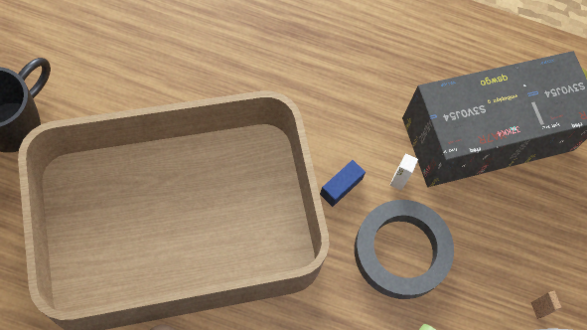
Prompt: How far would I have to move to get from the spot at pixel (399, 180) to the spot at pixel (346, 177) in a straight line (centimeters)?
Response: 6.5

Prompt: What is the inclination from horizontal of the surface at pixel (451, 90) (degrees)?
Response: 0

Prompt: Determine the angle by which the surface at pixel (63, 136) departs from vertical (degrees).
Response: 0

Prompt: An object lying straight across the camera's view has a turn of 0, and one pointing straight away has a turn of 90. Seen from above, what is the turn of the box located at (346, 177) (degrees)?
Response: 44

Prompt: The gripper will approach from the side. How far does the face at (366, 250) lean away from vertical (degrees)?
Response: 90

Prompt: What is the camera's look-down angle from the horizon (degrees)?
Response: 68

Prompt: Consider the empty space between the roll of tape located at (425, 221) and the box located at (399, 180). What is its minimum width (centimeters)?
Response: 2.0

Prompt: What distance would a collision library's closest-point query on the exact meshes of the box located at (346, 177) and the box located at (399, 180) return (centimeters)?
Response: 3.5

